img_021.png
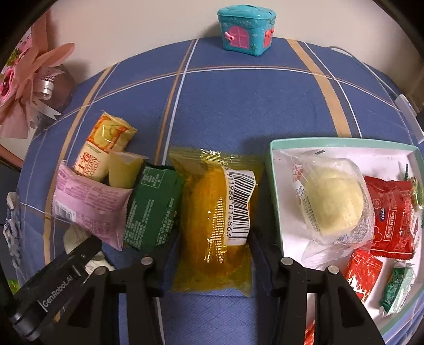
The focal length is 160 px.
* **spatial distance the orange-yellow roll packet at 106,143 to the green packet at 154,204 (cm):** 9.9
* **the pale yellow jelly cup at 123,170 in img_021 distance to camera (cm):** 13.1
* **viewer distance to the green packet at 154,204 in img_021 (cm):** 11.8
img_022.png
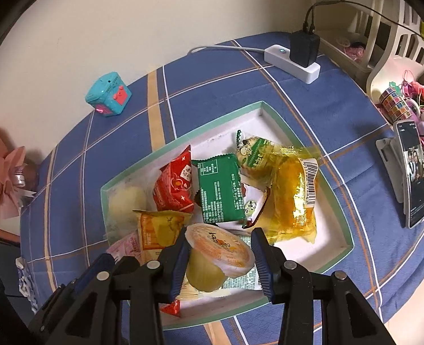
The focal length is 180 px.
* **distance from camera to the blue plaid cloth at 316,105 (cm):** 24.3
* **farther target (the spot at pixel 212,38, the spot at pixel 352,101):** spot at pixel 212,38
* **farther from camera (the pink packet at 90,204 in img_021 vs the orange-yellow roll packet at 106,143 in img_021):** orange-yellow roll packet
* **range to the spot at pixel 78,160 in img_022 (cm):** 34.1
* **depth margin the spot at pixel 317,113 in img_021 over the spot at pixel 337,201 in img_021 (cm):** 6.7
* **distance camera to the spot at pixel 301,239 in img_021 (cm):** 11.8
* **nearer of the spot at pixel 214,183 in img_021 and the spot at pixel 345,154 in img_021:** spot at pixel 214,183 in img_021
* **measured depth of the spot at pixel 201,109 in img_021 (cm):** 16.9
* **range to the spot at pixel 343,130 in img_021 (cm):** 14.1
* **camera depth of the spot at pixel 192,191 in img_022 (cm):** 19.8
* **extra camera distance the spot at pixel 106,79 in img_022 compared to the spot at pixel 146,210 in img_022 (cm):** 5.8
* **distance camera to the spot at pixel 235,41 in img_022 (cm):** 36.7
